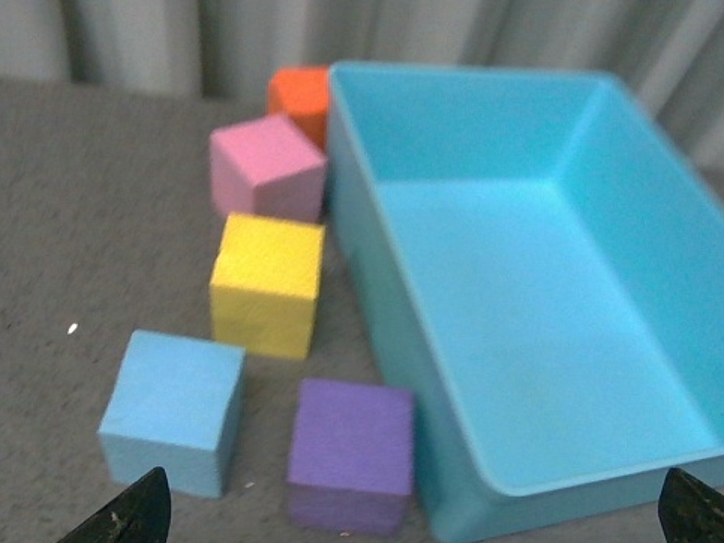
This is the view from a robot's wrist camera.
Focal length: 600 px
left or right of the jaws: the blue block @ x=171, y=414
Answer:
left
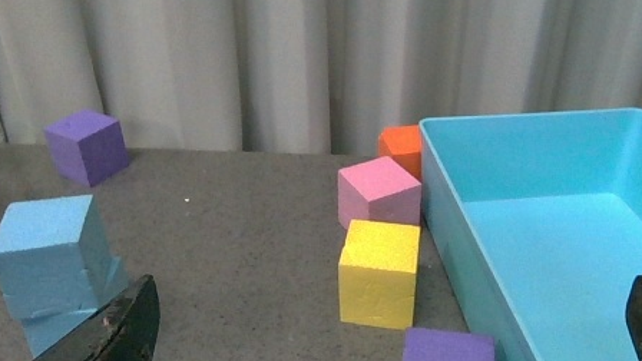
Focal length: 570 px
left or right of the jaws: the resting blue block @ x=49, y=257
Answer:
left
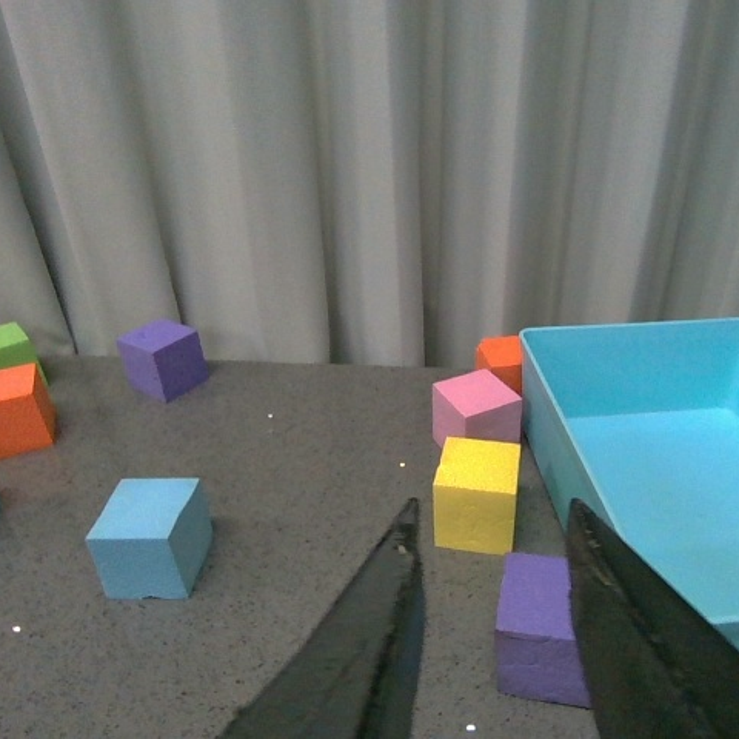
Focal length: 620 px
left or right of the jaws: the resting blue block @ x=150, y=535
Answer:
left
